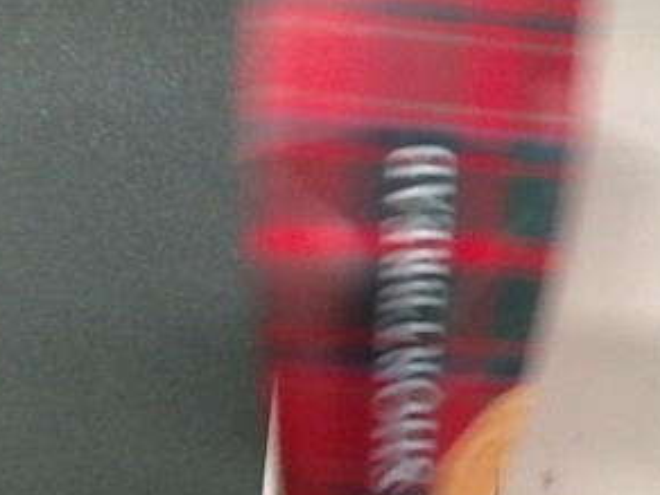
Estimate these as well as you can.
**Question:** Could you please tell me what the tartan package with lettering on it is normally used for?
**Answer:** Holding shortbread

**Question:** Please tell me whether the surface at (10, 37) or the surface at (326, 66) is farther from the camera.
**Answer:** the surface at (10, 37)

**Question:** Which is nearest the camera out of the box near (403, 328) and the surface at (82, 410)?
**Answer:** the box near (403, 328)

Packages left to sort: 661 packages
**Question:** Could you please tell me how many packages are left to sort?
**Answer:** 661 packages

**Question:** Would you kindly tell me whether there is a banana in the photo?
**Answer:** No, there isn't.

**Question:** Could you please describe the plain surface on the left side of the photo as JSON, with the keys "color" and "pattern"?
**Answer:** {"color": "dark grey-green", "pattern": "none"}

